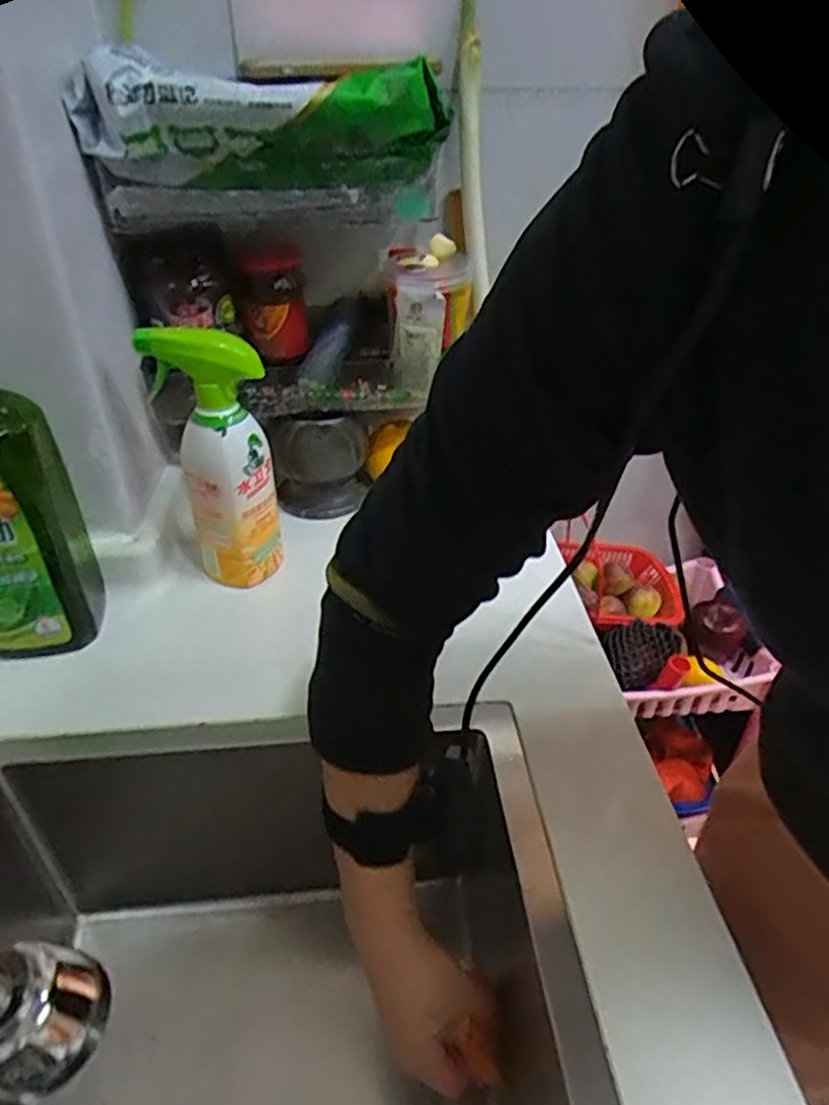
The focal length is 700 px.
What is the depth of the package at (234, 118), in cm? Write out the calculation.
Endpoints: (65, 111), (451, 125)
True size ≈ 29.9 cm
Apparent size = √((451 − 65)² + (125 − 111)²) = 386 px
Depth = focal length × true size ÷ apparent size = 700 × 29.9 ÷ 386 = 54.2 cm
